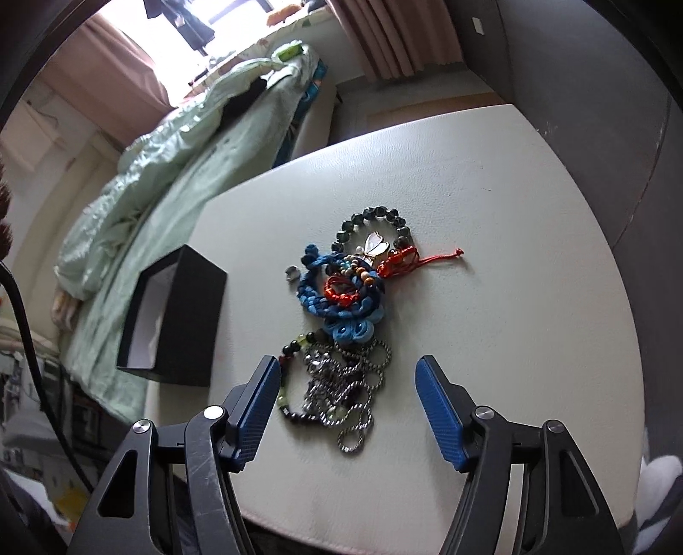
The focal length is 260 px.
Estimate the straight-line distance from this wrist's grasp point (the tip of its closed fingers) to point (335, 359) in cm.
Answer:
2.9

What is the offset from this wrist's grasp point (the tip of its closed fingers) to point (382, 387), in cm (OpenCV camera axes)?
(2.0, 1.6, 0.9)

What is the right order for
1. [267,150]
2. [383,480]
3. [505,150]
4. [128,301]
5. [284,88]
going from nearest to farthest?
[383,480]
[505,150]
[128,301]
[267,150]
[284,88]

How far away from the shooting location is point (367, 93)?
1.243 metres

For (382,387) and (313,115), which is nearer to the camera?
(382,387)

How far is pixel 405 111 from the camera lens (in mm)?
1009

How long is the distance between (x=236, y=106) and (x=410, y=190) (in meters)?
0.716

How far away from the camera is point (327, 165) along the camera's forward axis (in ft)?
0.829

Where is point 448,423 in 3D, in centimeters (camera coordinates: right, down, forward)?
(3.3, 4.2, 7.3)

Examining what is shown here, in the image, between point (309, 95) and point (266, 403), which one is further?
point (309, 95)

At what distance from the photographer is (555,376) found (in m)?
0.096

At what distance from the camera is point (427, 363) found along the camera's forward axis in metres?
0.100

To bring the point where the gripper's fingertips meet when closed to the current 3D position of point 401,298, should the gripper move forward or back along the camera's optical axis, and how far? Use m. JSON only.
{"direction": "forward", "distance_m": 0.028}

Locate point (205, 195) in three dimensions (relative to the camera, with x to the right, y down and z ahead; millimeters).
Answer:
(-247, -175, 396)

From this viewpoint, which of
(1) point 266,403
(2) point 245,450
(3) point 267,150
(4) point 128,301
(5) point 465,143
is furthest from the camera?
(3) point 267,150

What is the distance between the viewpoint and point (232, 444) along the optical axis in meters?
0.064

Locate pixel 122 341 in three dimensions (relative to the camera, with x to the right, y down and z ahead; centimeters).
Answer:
(-23.3, 5.0, 19.9)

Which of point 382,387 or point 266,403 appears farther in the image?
point 382,387

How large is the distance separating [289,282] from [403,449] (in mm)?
145

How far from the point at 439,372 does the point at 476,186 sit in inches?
5.58

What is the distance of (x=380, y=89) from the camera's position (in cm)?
121.1

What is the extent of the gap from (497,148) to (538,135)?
0.050 m

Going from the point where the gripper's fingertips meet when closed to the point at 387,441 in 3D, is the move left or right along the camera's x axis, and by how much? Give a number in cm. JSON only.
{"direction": "right", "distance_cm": 2.2}

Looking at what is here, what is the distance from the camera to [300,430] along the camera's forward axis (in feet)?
0.482

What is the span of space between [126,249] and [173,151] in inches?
12.23

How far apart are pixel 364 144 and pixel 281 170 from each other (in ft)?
0.355

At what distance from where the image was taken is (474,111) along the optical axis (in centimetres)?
19.7
